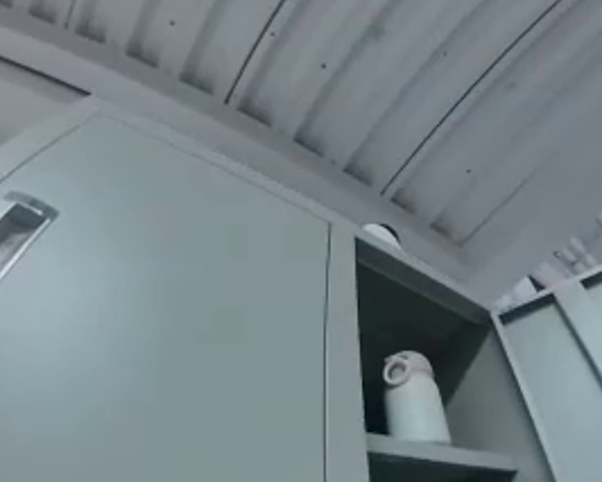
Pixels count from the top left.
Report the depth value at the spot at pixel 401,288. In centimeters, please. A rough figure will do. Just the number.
43
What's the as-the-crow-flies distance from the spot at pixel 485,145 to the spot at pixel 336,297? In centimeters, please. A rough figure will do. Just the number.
135
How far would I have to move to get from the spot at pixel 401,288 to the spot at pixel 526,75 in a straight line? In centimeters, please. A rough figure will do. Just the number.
126
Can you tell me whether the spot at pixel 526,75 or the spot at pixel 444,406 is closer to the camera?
spot at pixel 444,406
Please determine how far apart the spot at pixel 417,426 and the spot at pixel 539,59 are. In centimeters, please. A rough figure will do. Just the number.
145
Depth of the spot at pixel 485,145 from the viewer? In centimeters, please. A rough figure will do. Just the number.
133
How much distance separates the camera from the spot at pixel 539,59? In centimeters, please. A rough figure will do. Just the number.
110
